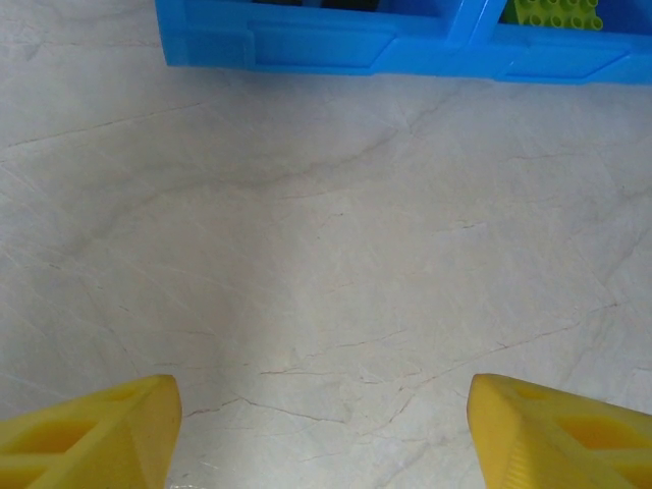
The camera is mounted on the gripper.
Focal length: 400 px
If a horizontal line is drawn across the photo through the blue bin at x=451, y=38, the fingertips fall below it.
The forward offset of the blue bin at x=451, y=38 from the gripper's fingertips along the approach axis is 162 mm.
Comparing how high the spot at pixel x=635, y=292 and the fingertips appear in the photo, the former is higher.
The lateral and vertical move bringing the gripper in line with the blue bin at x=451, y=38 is 67 mm right and 79 mm up.
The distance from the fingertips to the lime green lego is 280 mm.
